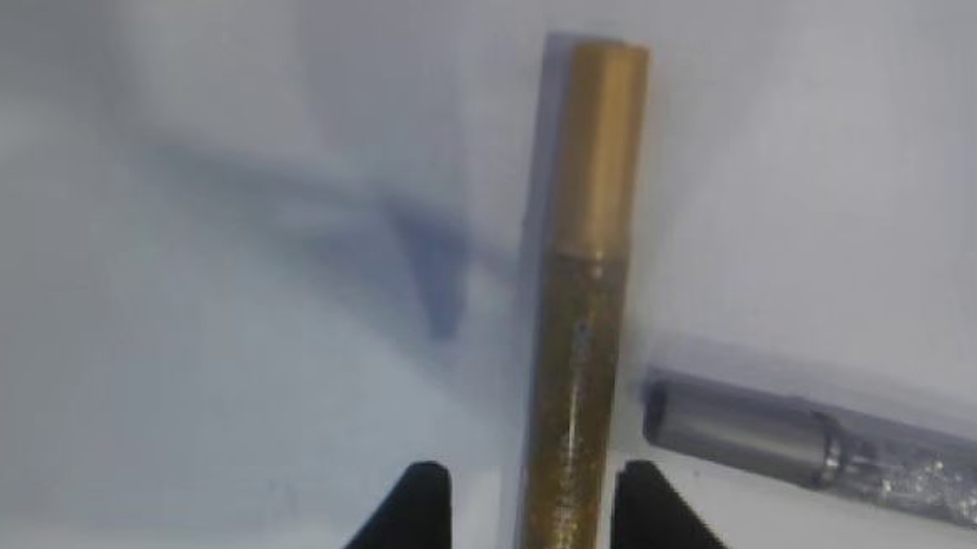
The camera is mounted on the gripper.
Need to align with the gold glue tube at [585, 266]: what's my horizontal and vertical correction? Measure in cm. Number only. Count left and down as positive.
-1, -3

